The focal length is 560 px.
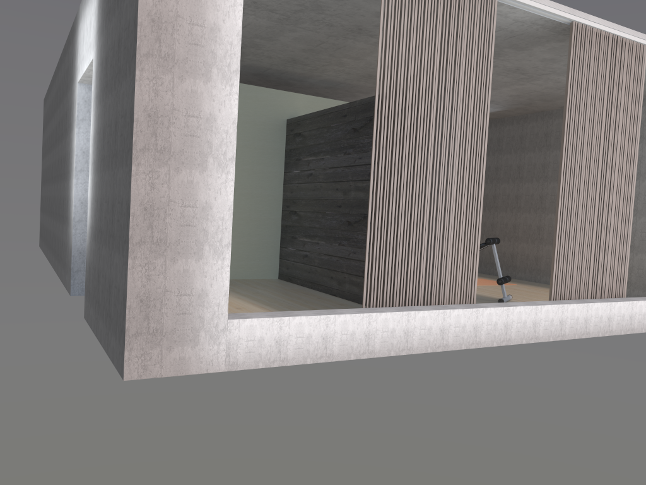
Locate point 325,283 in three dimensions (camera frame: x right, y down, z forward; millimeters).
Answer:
(33, 478, 6466)

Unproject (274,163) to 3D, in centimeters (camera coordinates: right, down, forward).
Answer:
(-64, -105, 745)

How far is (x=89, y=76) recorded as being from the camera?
514cm

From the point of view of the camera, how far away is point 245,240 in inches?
288

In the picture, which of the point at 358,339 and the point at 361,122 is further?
the point at 361,122

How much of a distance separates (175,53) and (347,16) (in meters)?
2.65

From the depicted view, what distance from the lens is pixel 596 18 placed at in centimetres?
501

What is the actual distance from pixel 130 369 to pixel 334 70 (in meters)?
5.22

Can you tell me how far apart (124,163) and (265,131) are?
170 inches

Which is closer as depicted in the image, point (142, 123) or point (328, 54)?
point (142, 123)

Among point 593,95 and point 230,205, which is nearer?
point 230,205

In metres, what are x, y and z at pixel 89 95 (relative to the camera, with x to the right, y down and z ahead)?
(-2.30, -1.46, 5.53)

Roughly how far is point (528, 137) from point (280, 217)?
458cm

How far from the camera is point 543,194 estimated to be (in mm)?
9006

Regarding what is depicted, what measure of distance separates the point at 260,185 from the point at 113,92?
3.86 metres

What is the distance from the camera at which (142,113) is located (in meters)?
2.98

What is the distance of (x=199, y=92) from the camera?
3121 mm

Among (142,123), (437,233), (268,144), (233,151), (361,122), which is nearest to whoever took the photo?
(142,123)

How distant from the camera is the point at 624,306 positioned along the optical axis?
5.23 meters

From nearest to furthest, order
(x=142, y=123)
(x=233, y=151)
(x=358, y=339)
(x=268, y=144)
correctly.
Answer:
(x=142, y=123), (x=233, y=151), (x=358, y=339), (x=268, y=144)

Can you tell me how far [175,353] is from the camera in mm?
3161

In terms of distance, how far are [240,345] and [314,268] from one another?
339 cm

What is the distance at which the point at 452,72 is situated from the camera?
4.28 metres
